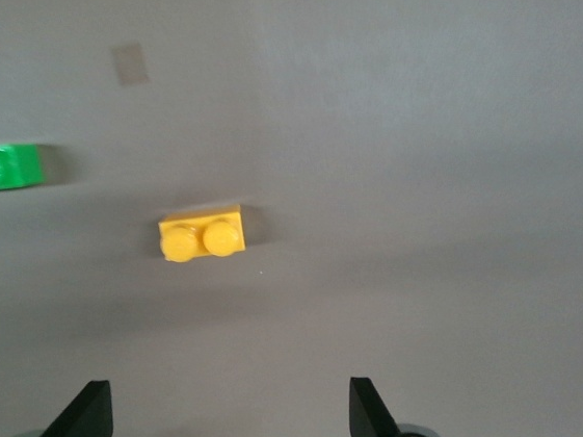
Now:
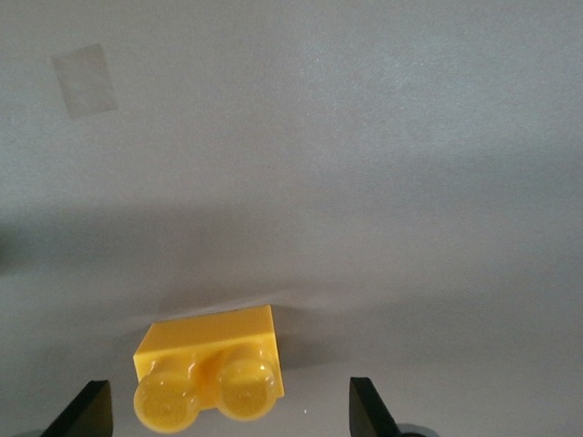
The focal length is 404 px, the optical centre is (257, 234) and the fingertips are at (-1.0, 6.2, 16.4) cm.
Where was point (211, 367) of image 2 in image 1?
[202, 231]
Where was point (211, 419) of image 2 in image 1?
[201, 262]
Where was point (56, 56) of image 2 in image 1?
[112, 48]
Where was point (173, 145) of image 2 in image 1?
[183, 105]
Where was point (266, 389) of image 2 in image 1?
[232, 240]
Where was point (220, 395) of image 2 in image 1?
[207, 244]
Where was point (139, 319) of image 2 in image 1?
[161, 211]
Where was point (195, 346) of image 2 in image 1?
[194, 220]
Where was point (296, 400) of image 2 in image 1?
[255, 264]
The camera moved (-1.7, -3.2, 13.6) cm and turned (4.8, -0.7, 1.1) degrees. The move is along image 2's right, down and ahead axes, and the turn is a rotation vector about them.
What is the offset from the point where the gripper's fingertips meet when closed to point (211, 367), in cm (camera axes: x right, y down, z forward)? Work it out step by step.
In image 1: (202, 231)
Lens distortion: small
Without the rotation = (202, 231) rotated by (-4.8, 0.7, -1.1) degrees = (207, 266)
Parallax in y = 266 - 367 = -101 px
Pixels from centre = 266 - 234 = 32 px
Depth = (focal length * move down - pixels from centre * move ahead) / parallax = (404 * (-3.2) - 32 * 13.6) / (-101) = (-1292.8 - 435.2) / (-101) = -1728 / (-101) = 17.1 cm
Right of the camera = (x - centre x) * depth / focal length = (211 - 257) * 17.1 / 404 = -1.9 cm
Down from the camera = (y - centre y) * depth / focal length = (367 - 234) * 17.1 / 404 = 5.6 cm
From the fingertips = (right, down, depth) - fingertips = (-1.9, 5.6, 17.1) - (-1.0, 6.2, 16.4) = (-0.9, -0.6, 0.7) cm
Between the fingers? maybe
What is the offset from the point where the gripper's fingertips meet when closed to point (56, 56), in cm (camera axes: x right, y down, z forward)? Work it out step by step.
In image 1: (112, 48)
Lens distortion: small
Without the rotation = (112, 48) rotated by (-4.8, 0.7, -1.1) degrees = (119, 91)
Parallax in x = 119 - 56 = 63 px
Pixels from centre = 119 - 257 = -138 px
Depth = (focal length * move right - pixels from centre * move ahead) / parallax = (404 * (-1.7) - (-138) * 13.6) / 63 = (-686.8 - (-1876.8)) / 63 = 1190 / 63 = 18.9 cm
Right of the camera = (x - centre x) * depth / focal length = (56 - 257) * 18.9 / 404 = -9.4 cm
Down from the camera = (y - centre y) * depth / focal length = (56 - 234) * 18.9 / 404 = -8.3 cm
From the fingertips = (right, down, depth) - fingertips = (-9.4, -8.3, 18.9) - (-1.0, 6.2, 16.4) = (-8.4, -14.5, 2.5) cm
Between the fingers? no
